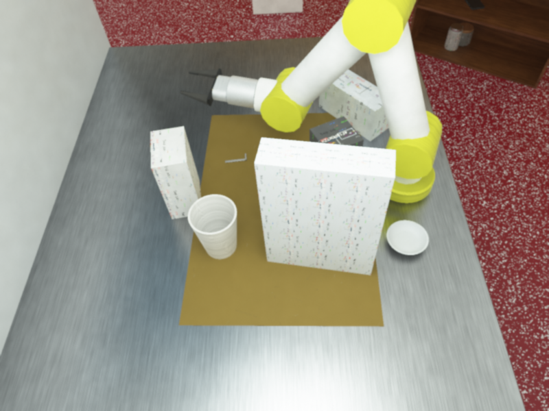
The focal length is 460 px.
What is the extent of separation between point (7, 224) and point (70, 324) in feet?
0.725

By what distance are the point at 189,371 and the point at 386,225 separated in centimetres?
47.5

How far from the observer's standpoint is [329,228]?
772 millimetres

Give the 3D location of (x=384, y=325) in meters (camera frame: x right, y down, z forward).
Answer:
(0.197, 0.214, 0.815)

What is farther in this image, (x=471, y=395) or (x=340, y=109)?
(x=340, y=109)

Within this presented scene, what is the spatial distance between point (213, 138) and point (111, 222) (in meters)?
0.316

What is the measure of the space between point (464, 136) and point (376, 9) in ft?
5.296

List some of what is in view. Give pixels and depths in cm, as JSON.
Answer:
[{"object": "cup", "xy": [215, 220], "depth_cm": 91.6}, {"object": "box", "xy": [174, 170], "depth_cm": 86.0}, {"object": "bowl", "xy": [407, 237], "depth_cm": 91.6}]

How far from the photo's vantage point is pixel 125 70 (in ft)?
4.258

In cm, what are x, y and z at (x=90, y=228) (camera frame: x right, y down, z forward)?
(-39.2, 4.9, 97.6)

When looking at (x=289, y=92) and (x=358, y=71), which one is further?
(x=358, y=71)

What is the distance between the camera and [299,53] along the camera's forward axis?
130.2 centimetres

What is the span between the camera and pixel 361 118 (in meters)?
1.059

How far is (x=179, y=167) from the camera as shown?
0.856 metres

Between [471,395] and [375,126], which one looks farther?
[375,126]

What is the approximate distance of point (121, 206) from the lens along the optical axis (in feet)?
3.303

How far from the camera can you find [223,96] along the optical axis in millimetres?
997

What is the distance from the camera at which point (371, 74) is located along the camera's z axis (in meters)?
1.231
